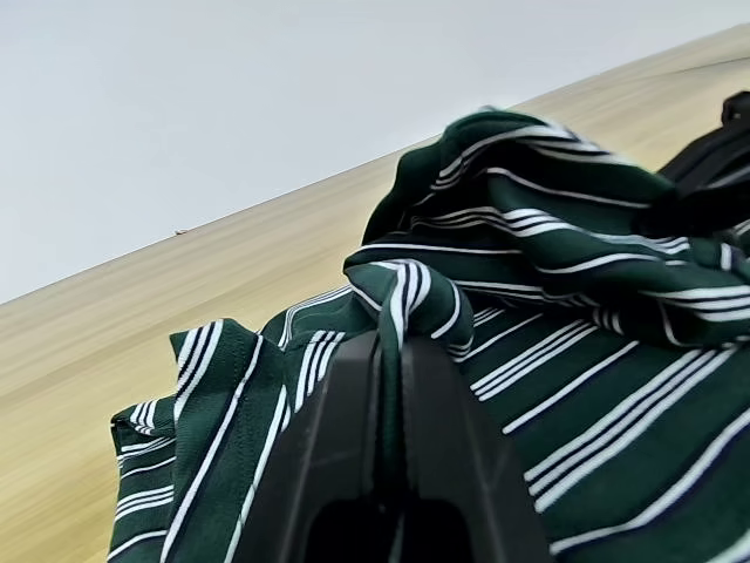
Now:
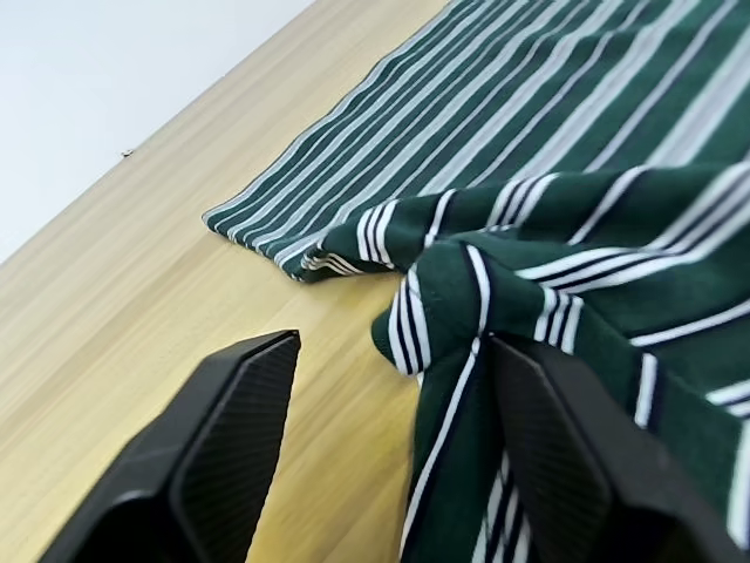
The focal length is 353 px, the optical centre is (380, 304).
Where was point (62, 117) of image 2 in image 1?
[128, 189]
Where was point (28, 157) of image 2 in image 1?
[86, 209]
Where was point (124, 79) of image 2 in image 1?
[190, 175]
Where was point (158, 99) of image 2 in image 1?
[211, 195]
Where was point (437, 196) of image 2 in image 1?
moved
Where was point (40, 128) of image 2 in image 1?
[106, 191]
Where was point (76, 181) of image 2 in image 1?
[117, 237]
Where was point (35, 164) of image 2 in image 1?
[89, 216]
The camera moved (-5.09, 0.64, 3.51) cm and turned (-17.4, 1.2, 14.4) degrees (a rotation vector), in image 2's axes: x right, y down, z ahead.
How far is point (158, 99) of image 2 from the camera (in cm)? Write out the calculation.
In image 1: (211, 195)
Lens distortion: small
With the camera's turn undone = (211, 195) rotated by (17.4, -1.2, -14.4) degrees = (138, 118)
Shift in x = 138 - 158 = -20 px
Pixels from centre = 138 - 380 = -242 px
Depth = (focal length * move right - pixels from centre * move ahead) / shift = (353 * (-5.09) - (-242) * 3.51) / (-20) = (-1796.77 - (-849.42)) / (-20) = -947.35 / (-20) = 47.4 cm
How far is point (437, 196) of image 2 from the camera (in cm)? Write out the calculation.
In image 1: it moved, so can't triangulate
Depth ≈ 12.6 cm
